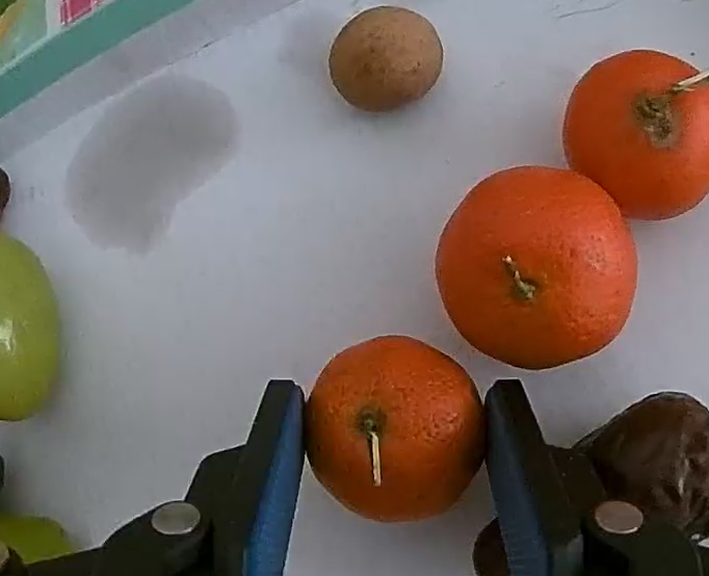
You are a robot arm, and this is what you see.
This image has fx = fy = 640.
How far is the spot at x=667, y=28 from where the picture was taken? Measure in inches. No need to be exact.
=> around 5 in
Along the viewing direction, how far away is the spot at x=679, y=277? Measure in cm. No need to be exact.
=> around 13 cm
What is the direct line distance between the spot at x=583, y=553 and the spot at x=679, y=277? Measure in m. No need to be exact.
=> around 0.08 m
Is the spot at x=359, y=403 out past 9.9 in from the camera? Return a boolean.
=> false
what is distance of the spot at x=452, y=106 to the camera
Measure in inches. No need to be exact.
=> around 6 in
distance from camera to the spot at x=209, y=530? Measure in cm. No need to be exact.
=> around 8 cm
